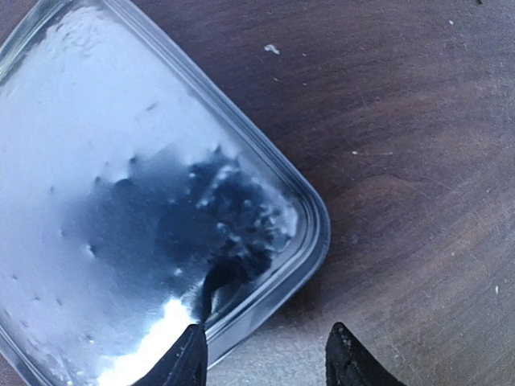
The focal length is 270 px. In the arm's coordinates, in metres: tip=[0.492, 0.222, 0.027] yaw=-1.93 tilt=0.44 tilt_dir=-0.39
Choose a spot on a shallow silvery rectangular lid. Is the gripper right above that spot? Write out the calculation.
Shallow silvery rectangular lid: pixel (121, 161)
Going straight down, the gripper lands at: (265, 326)
Gap right in the image ≈ -0.058 m
Gap up in the image ≈ 0.068 m
Image right, in the arm's axes = (cos(yaw), sin(yaw)) = (cos(-1.93), sin(-1.93)) = (-0.352, -0.936)
Image up, in the arm's axes = (-sin(yaw), cos(yaw)) = (0.936, -0.352)
Move = gap right × image right + gap up × image up = -0.058 × (-0.352, -0.936) + 0.068 × (0.936, -0.352) = (0.084, 0.030) m
New position = tip + move = (0.492, 0.222) + (0.084, 0.030) = (0.576, 0.252) m
Distance to move = √(0.084² + 0.030²) = 0.089 m
Lined up (within 0.02 m)? 0.089 ≥ 0.02, so no
